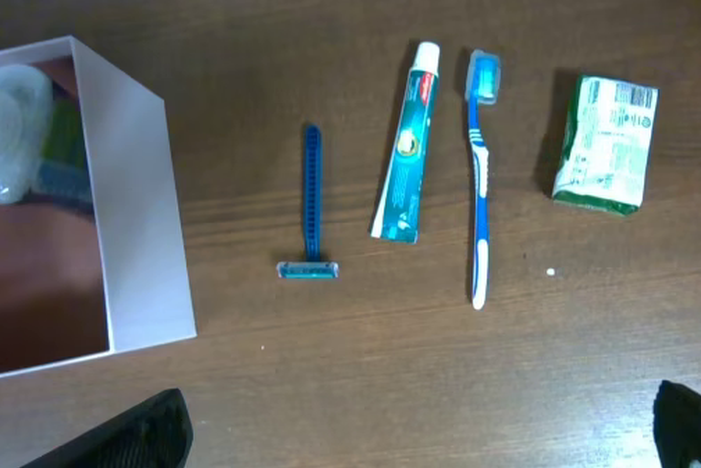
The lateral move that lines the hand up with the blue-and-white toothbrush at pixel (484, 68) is 0.057 m right.
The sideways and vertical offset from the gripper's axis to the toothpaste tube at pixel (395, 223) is 0.009 m left and 0.049 m down.
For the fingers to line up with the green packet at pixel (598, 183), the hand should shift 0.129 m right.
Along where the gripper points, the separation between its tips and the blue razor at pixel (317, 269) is 0.219 m.
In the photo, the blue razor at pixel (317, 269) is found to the left of the gripper.
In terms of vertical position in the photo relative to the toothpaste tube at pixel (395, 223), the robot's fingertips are further down.
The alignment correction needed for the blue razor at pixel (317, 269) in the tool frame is 0.065 m left and 0.078 m down.
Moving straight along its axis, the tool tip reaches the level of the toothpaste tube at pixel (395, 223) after 0.237 m.
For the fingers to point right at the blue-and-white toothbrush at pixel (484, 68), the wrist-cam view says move up.
